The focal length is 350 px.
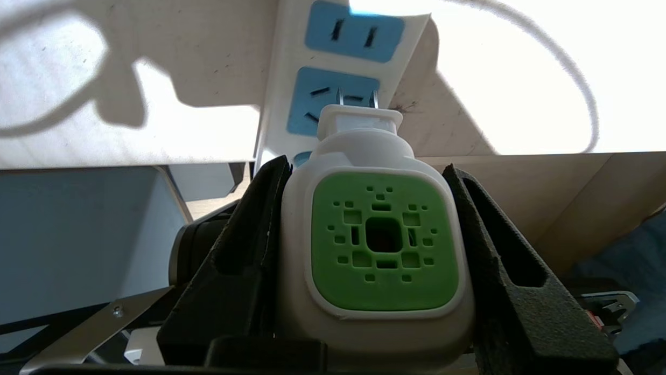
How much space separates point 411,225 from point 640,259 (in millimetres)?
1544

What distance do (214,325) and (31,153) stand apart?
0.21m

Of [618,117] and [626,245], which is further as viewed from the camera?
[626,245]

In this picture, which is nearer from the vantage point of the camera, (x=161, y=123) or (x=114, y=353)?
(x=161, y=123)

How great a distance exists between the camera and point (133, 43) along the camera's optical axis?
156mm

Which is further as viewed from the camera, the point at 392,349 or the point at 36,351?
the point at 36,351

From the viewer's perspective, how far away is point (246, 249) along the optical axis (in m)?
0.08

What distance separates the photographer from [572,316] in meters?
0.07

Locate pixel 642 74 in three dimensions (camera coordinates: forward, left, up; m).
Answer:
(0.198, -0.182, 0.066)

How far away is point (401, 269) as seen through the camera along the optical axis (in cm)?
7.5

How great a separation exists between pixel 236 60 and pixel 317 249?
0.13 metres

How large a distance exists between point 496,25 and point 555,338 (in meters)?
0.15

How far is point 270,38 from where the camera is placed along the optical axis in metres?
0.16

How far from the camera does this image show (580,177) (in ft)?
4.59

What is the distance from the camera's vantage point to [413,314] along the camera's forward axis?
0.07m

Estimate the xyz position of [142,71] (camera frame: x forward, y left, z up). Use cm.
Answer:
(16.8, 9.2, 5.6)

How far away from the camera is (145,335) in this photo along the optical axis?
0.33m

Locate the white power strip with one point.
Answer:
[283, 62]
